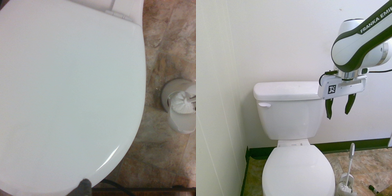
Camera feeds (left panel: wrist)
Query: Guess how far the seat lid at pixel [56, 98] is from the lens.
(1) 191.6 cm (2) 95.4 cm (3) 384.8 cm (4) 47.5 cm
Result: (4)
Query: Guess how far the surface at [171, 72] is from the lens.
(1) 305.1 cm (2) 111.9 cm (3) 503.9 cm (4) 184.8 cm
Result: (2)
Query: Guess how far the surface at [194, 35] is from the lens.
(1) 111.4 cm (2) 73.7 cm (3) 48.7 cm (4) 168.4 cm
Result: (1)
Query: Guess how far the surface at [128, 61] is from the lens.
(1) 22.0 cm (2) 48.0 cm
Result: (2)
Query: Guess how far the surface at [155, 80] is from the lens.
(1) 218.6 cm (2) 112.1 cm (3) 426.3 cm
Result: (2)
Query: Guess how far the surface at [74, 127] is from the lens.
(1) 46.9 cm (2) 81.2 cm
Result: (1)
